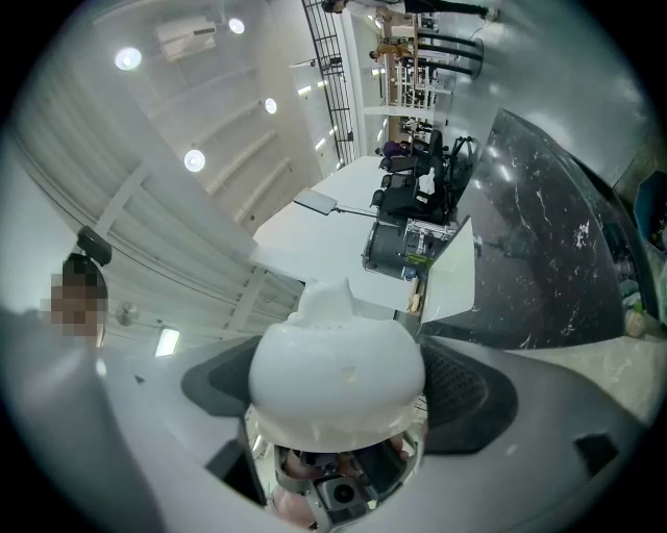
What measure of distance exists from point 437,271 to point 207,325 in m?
2.654

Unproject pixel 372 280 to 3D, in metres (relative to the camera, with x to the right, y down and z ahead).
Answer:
(0.393, 0.190, 1.610)

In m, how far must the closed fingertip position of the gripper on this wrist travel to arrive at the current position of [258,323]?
3.313

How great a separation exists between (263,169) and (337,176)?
149.31 inches

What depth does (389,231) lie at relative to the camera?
1837 millimetres

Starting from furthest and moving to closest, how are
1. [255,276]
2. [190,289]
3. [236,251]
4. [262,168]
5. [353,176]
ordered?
1. [262,168]
2. [353,176]
3. [255,276]
4. [236,251]
5. [190,289]

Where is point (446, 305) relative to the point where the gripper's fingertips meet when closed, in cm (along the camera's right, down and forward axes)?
(37.7, 9.0, 34.2)

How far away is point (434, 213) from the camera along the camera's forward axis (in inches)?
72.62

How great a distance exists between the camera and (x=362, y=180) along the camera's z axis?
10.569 feet

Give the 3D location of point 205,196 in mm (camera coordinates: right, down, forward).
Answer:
(-1243, -639, 1195)

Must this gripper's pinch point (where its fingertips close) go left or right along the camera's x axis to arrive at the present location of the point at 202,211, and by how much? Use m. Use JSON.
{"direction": "left", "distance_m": 1.289}

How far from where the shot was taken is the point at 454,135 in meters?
1.679

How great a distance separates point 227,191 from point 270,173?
2110 mm

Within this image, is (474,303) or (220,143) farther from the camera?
(220,143)

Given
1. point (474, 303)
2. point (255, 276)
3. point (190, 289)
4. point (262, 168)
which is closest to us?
point (474, 303)

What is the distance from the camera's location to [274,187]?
606.0 centimetres

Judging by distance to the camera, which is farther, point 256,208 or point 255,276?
point 256,208

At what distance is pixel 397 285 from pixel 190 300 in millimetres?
2386

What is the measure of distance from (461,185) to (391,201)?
3.078 ft

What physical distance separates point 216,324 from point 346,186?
3.520 meters

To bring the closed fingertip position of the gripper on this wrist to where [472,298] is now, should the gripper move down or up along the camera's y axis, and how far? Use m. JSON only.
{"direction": "down", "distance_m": 0.034}

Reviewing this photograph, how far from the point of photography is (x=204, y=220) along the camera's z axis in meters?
1.307

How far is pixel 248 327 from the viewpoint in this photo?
2579 millimetres

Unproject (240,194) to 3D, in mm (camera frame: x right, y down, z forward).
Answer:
(-3510, -2535, 5041)

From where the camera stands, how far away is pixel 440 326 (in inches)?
17.32

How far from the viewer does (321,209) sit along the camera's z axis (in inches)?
61.58

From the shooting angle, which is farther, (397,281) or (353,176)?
(353,176)
